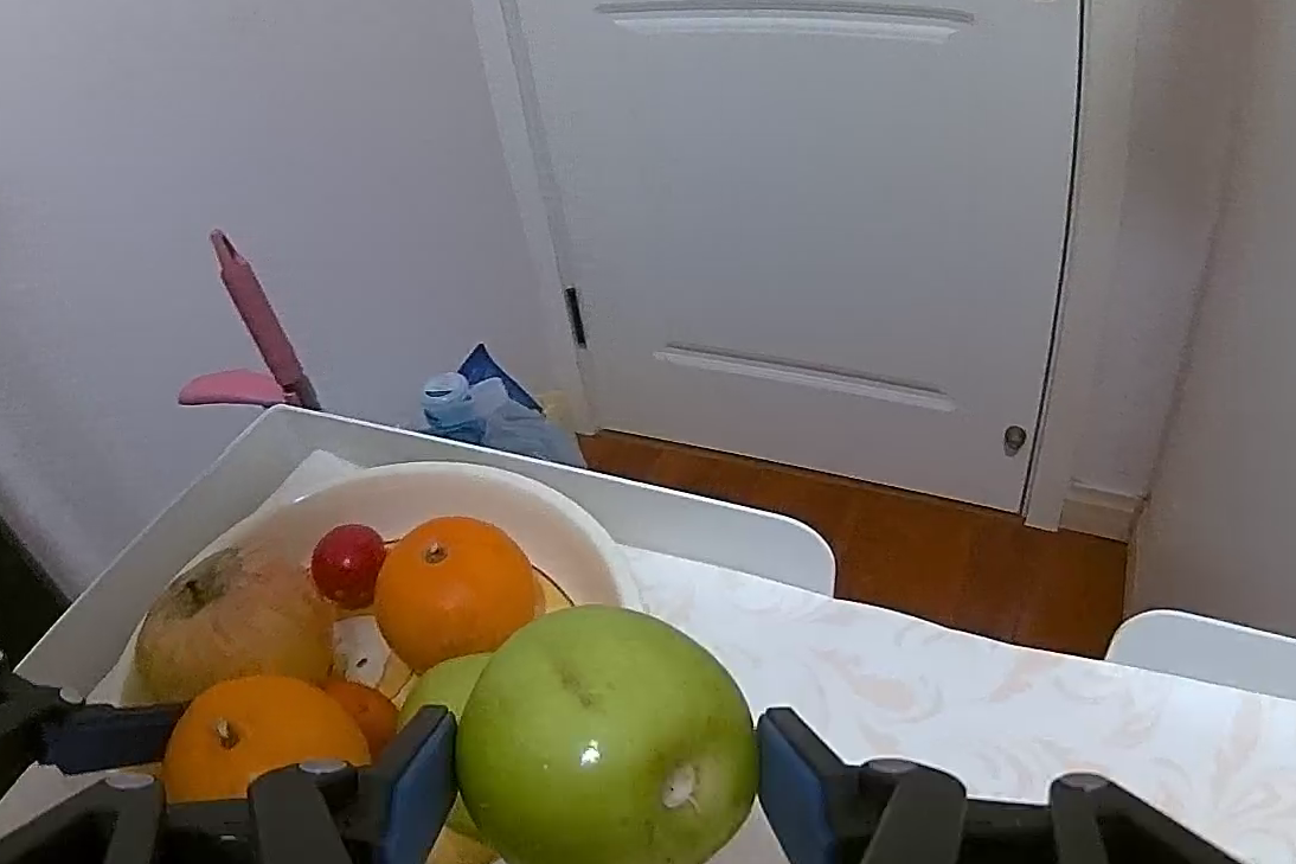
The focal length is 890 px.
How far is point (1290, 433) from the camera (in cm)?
52.7
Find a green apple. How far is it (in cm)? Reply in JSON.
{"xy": [604, 741], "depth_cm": 11.9}
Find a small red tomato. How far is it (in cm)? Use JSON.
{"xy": [348, 560], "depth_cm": 33.4}
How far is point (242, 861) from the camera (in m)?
0.09
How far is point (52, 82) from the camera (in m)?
0.63
